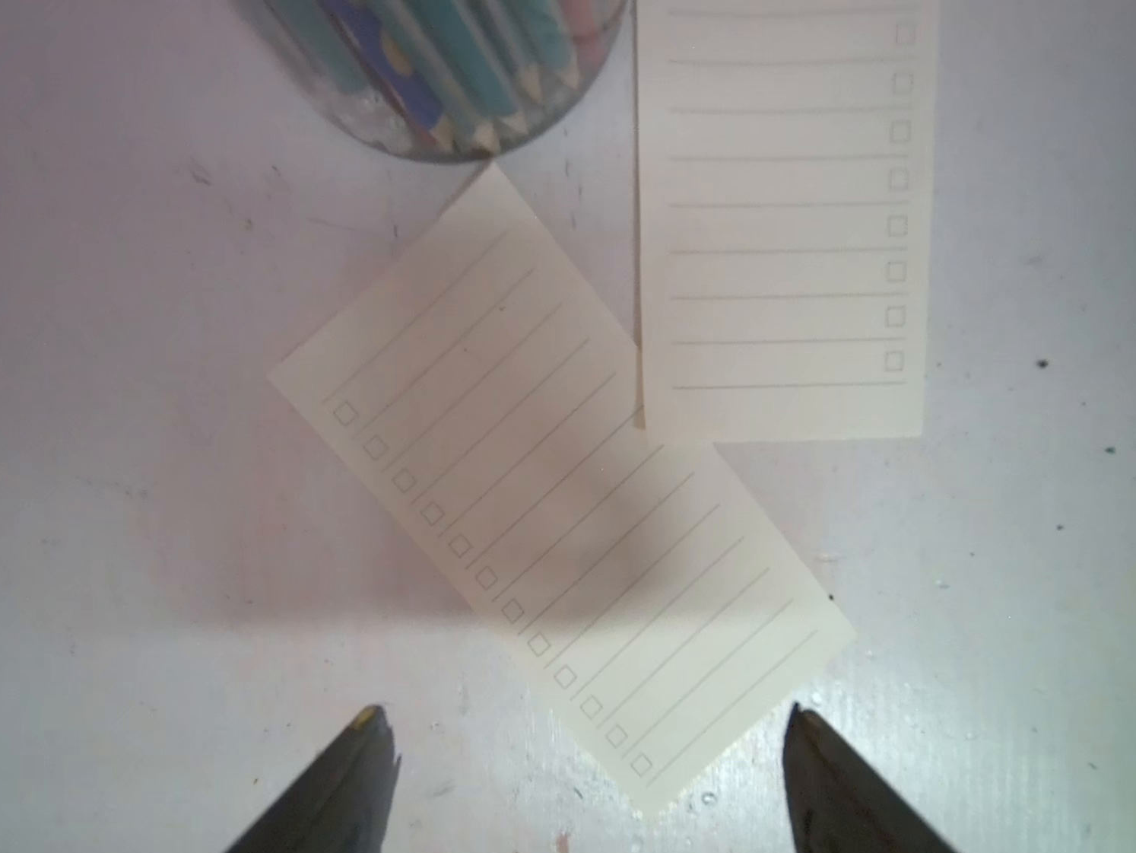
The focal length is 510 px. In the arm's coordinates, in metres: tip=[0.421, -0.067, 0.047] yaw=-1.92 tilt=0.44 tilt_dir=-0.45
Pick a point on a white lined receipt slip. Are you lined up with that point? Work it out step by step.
White lined receipt slip: at (658, 610)
Spot straight below the gripper: (577, 657)
Error right in the image: about 0.021 m
Error up in the image: about 0.011 m
Image right, in the arm's axes = (cos(yaw), sin(yaw)) = (cos(-1.92), sin(-1.92)) = (-0.342, -0.940)
Image up, in the arm's axes = (-sin(yaw), cos(yaw)) = (0.940, -0.342)
Move = error right * image right + error up * image up = 0.021 * (-0.342, -0.940) + 0.011 * (0.940, -0.342) = (0.003, -0.024) m
New position = tip + move = (0.421, -0.067) + (0.003, -0.024) = (0.424, -0.091) m
Distance to move = sqrt(0.003^2 + (-0.024)^2) = 0.024 m
Lined up (within 0.02 m)? 0.024 >= 0.02, so no
